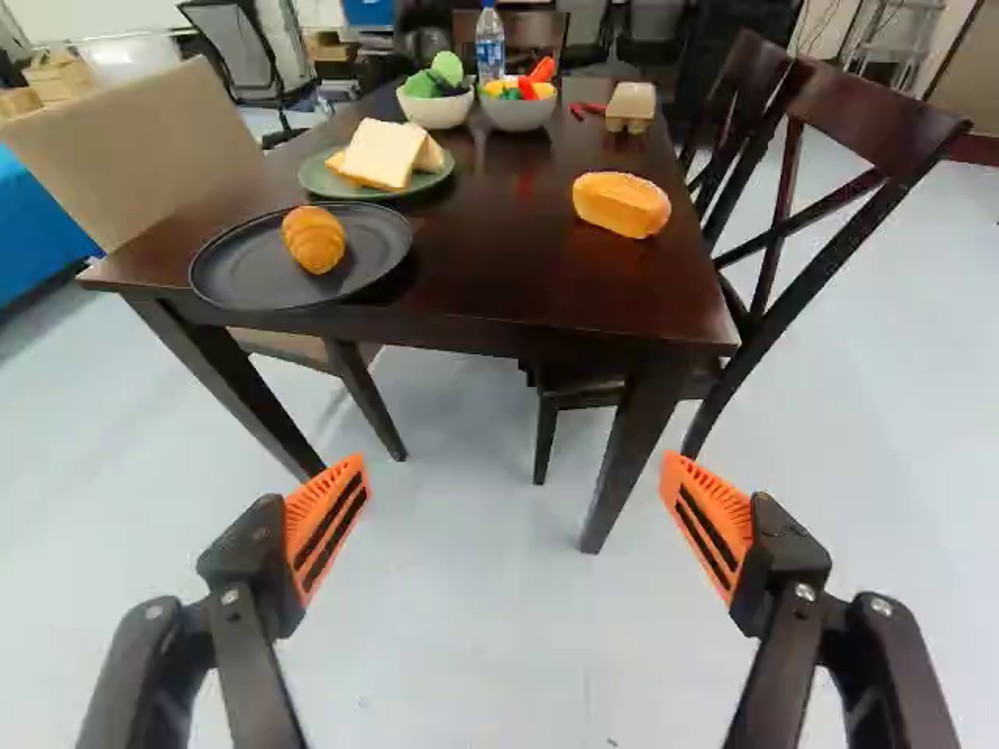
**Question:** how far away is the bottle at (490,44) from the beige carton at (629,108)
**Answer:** 32 centimeters

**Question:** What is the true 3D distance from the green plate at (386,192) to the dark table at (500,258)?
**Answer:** 25 centimeters

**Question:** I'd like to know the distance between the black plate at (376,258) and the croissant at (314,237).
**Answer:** 7 centimeters

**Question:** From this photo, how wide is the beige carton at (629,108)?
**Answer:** 10 centimeters

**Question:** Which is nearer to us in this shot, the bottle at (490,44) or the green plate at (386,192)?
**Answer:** the green plate

